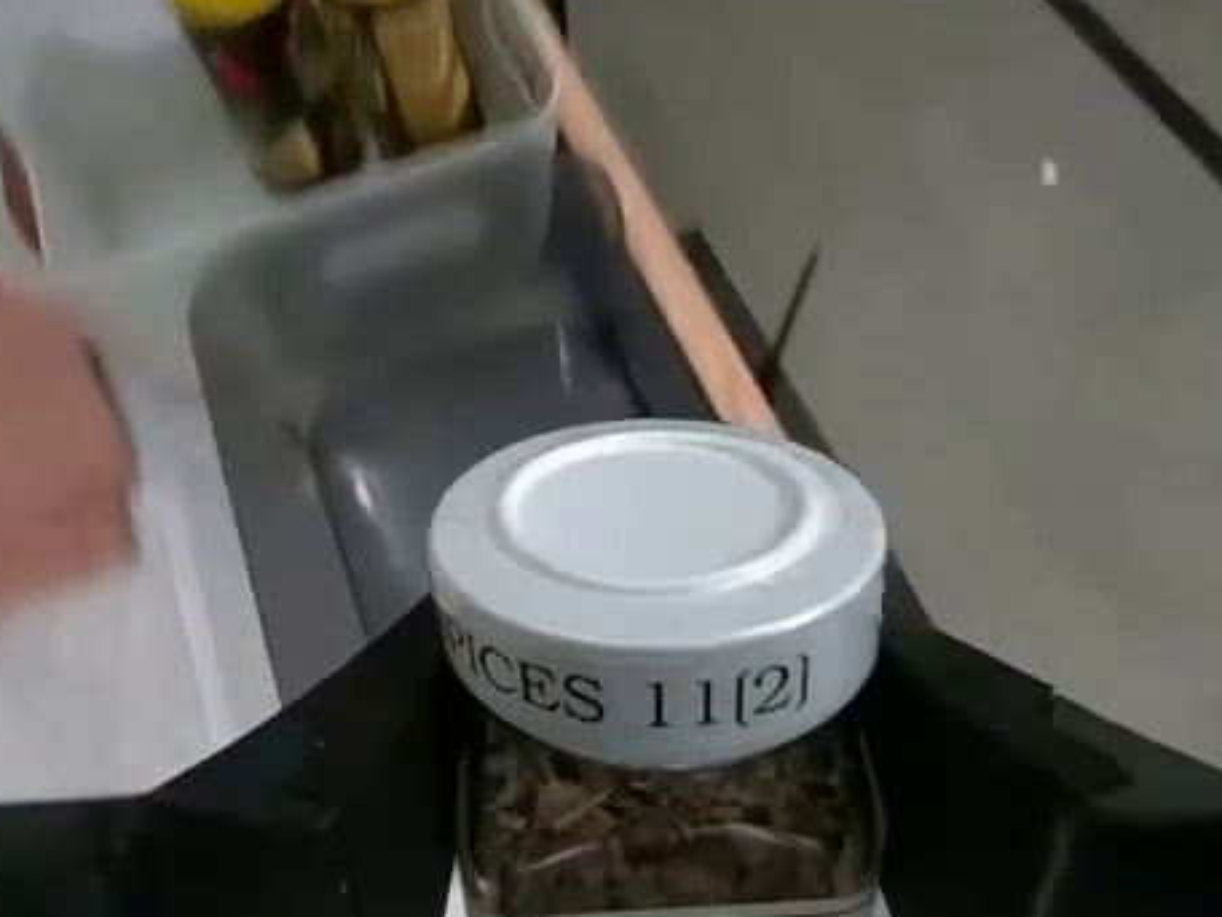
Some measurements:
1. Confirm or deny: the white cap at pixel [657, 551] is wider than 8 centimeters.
no
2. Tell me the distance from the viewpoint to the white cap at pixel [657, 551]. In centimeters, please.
Roughly 7.7 centimeters from the viewpoint.
